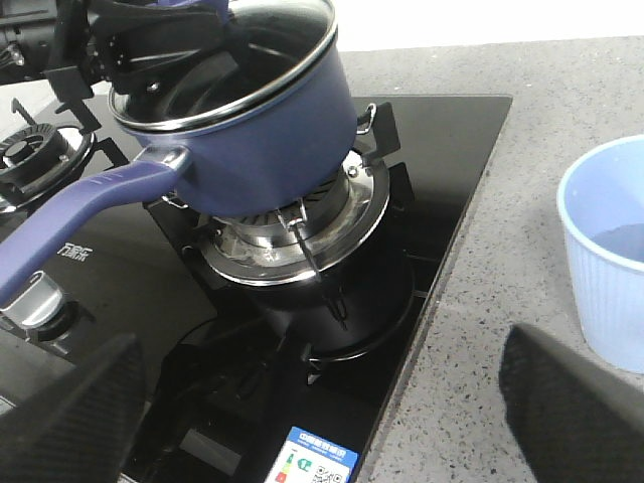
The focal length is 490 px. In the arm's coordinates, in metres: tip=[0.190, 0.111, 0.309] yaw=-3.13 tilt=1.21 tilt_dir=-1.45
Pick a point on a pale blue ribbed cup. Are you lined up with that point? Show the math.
Pale blue ribbed cup: pixel (600, 195)
Spot straight below the gripper: below the picture
Error right in the picture ≈ 0.120 m
Error up in the picture ≈ 0.133 m
Picture right, in the arm's axes = (cos(yaw), sin(yaw)) = (cos(-3.13), sin(-3.13)) = (-1.000, -0.012)
Picture up, in the arm's axes = (-sin(yaw), cos(yaw)) = (0.012, -1.000)
Move = error right × picture right + error up × picture up = 0.120 × (-1.000, -0.012) + 0.133 × (0.012, -1.000) = (-0.118, -0.134) m
Goal = tip + move = (0.190, 0.111) + (-0.118, -0.134) = (0.072, -0.023) m
Distance to move = √((-0.118)² + (-0.134)²) = 0.179 m
Lined up (within 0.02 m)? 0.179 ≥ 0.02, so no
